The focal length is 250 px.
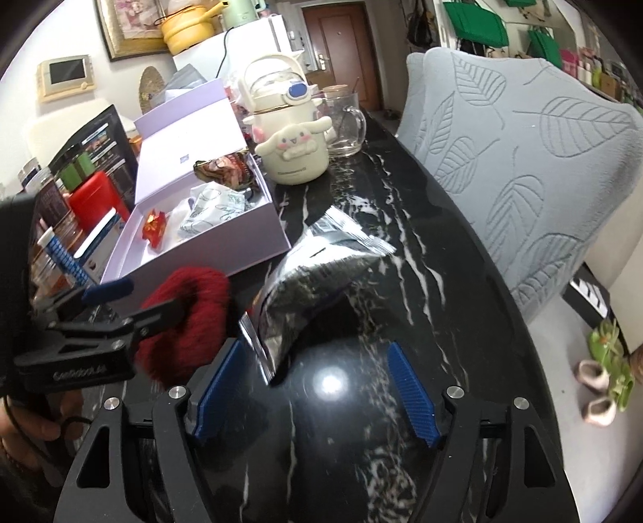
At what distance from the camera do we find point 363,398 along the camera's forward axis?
5.59 inches

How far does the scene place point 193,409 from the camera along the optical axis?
6.6cm

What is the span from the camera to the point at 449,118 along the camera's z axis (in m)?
0.32

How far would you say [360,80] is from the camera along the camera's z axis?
282.5cm

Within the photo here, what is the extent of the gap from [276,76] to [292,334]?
0.30 metres

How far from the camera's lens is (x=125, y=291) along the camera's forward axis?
0.19 metres

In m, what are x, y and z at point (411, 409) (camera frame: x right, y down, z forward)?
(0.037, 0.052, 0.080)

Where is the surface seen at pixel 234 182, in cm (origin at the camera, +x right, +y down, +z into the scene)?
(-10.6, -12.0, 29.3)

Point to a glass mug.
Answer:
(345, 120)

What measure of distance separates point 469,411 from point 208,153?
1.481ft

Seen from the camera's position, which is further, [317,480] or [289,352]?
[289,352]

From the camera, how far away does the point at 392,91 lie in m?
2.67

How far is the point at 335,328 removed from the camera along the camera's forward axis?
181 millimetres

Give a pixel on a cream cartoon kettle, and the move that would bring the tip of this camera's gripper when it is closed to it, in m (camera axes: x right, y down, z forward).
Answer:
[289,128], offset (-0.034, -0.210, 0.128)

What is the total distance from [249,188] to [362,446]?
318mm

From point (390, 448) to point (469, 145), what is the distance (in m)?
0.39

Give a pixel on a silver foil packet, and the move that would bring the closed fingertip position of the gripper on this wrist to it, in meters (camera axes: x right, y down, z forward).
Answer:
(317, 281), offset (-0.001, -0.032, 0.017)

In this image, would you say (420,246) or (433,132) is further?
(433,132)

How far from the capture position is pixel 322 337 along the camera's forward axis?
177 millimetres

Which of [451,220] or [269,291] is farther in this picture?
[451,220]
